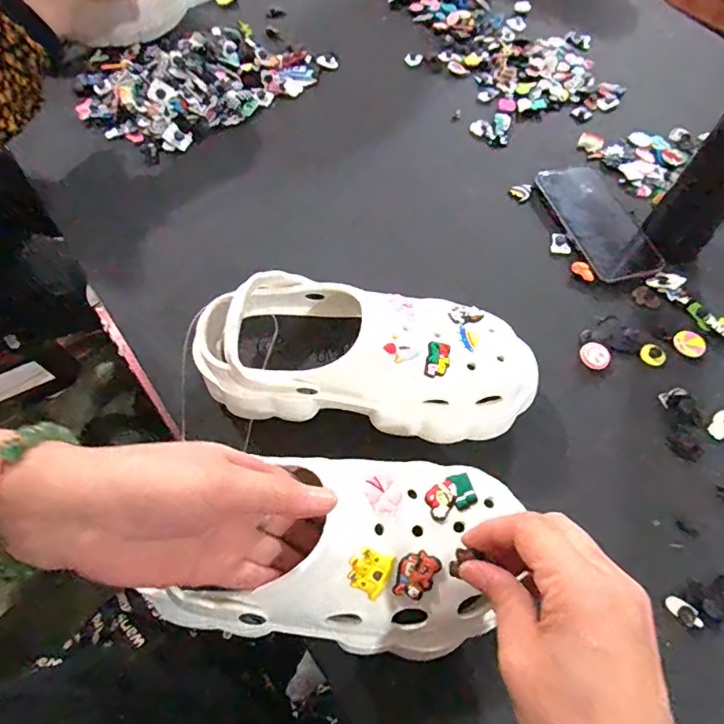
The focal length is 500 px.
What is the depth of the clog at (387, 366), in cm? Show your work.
Edges: (193, 335), (538, 379)
True size parallel to the image plane ~ 27.8 cm
Size in the image = sqrt((538 - 193)**2 + (379 - 335)**2) = 348 px
Distance from the camera = focal length * true size / size in the image = 500 * 27.8 / 348 = 39.9 cm
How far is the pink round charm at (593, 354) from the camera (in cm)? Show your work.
Edges: (578, 356), (611, 356)
True size parallel to the image plane ~ 3.0 cm
Size in the image = 611 - 578 = 33 px
Distance from the camera = focal length * true size / size in the image = 500 * 3.0 / 33 = 45.5 cm
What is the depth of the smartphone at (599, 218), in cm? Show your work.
Edges: (557, 170), (638, 278)
True size parallel to the image plane ~ 15.0 cm
Size in the image = sqrt((638 - 557)**2 + (278 - 170)**2) = 135 px
Distance from the camera = focal length * true size / size in the image = 500 * 15.0 / 135 = 55.6 cm
